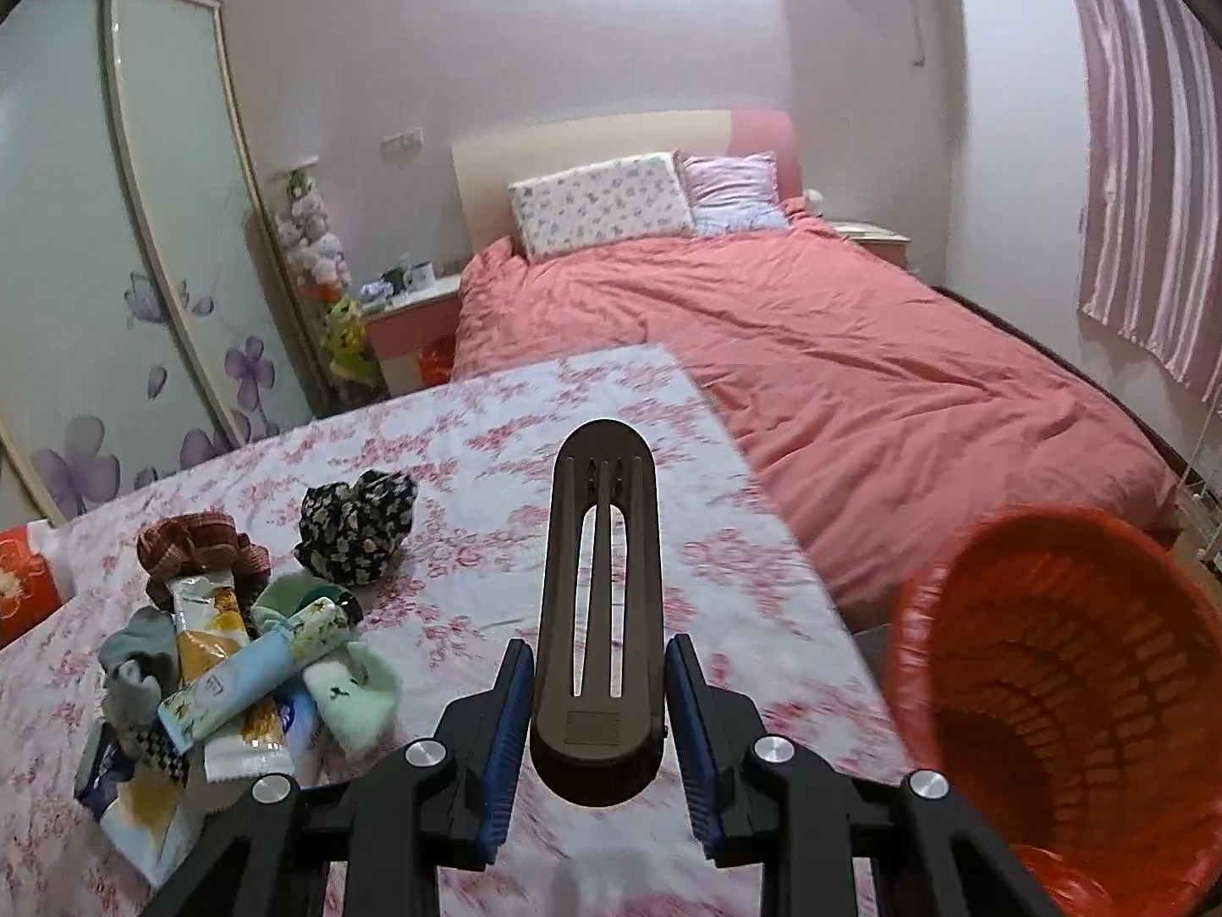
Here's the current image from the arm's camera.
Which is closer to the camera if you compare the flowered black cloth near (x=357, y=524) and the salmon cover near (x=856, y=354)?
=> I'd say the flowered black cloth.
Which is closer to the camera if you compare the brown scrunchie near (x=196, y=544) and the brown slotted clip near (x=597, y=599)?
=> I'd say the brown slotted clip.
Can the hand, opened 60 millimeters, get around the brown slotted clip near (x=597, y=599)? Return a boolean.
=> true
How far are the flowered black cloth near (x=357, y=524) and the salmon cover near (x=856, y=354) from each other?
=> roughly 103.1 centimeters
